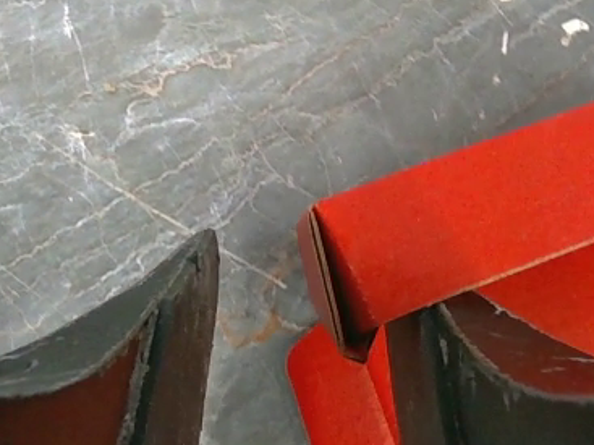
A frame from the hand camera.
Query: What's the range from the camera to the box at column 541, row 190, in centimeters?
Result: 11.1
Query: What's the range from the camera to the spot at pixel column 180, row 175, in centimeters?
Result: 19.4
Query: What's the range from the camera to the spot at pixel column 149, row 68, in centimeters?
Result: 20.0
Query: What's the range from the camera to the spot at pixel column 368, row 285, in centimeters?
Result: 10.8
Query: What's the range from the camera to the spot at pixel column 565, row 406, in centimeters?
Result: 4.6
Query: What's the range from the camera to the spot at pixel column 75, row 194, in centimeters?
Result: 19.4
